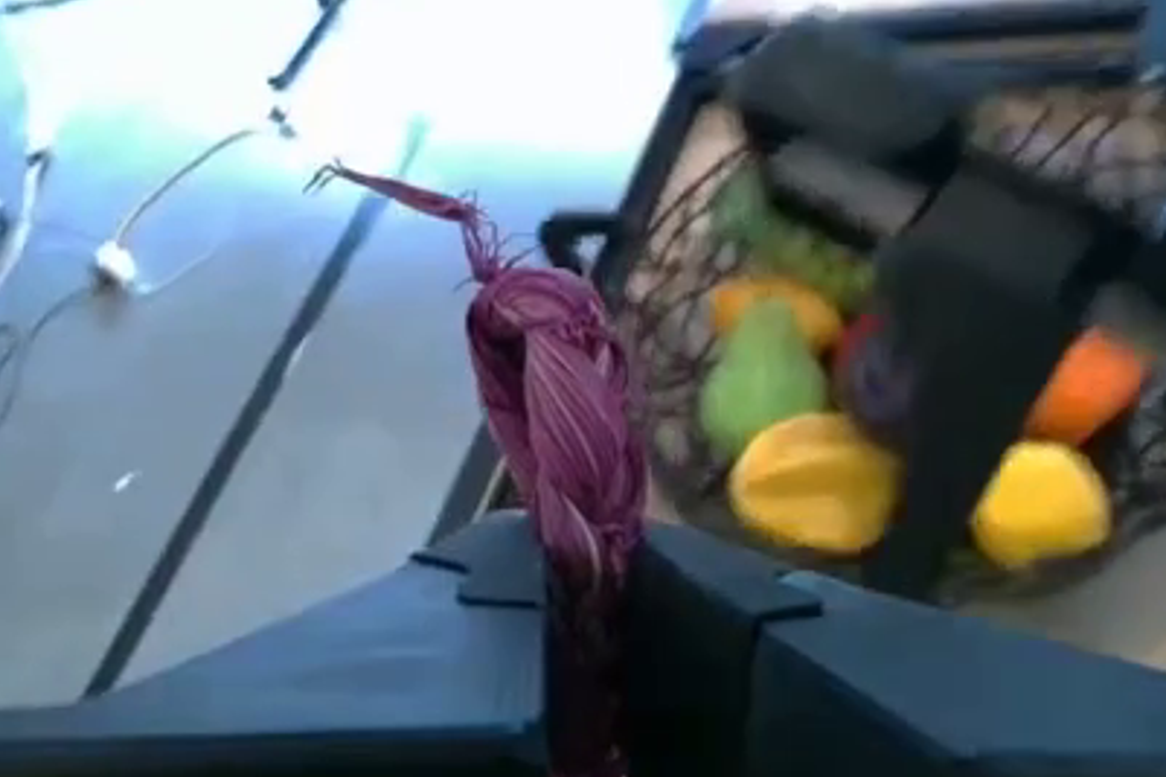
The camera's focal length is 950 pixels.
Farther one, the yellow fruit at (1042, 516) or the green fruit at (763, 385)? green fruit
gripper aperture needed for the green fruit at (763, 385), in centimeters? 7
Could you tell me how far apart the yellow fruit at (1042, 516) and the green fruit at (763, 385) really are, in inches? 6
